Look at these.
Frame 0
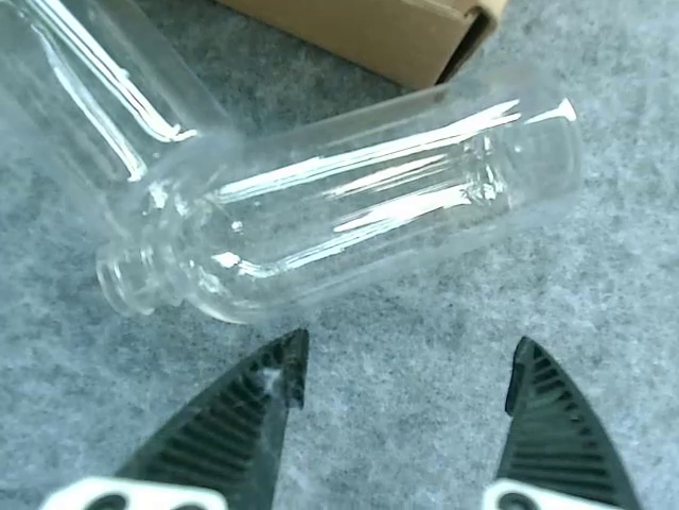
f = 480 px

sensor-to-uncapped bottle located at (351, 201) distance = 13 cm.
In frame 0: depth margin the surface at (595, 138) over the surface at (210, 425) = 6 cm.
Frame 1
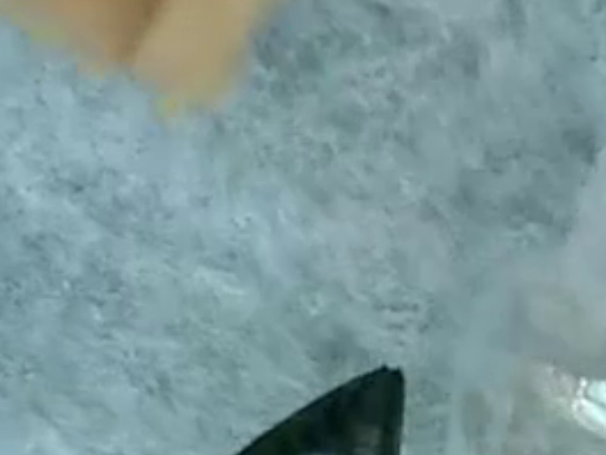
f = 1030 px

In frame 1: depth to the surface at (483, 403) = 15 cm.
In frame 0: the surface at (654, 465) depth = 14 cm.
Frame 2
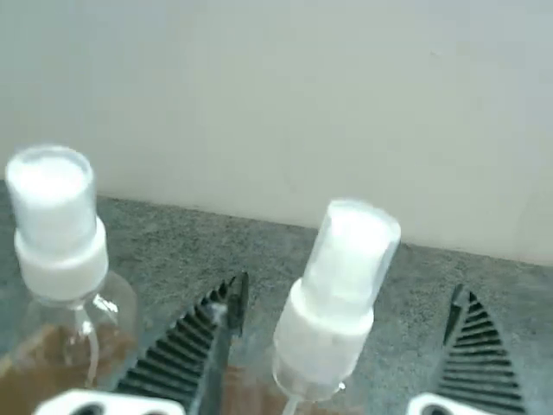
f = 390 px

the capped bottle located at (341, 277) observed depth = 9 cm.
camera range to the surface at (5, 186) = 32 cm.
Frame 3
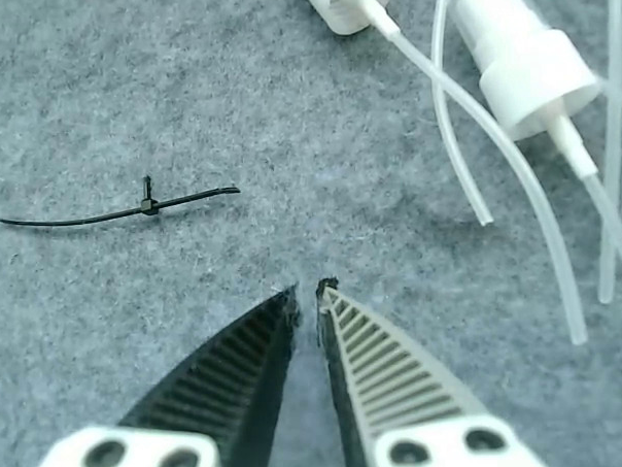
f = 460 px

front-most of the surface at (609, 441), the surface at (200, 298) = The surface at (609, 441).
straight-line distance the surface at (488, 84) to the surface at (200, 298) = 11 cm.
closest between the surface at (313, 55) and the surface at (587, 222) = The surface at (587, 222).
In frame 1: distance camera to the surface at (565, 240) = 13 cm.
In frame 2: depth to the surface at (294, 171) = 31 cm.
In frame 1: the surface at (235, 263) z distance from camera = 15 cm.
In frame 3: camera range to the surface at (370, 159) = 14 cm.
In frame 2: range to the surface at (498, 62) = 26 cm.
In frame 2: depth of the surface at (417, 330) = 26 cm.
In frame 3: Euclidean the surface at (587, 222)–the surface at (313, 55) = 9 cm.
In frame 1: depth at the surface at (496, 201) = 13 cm.
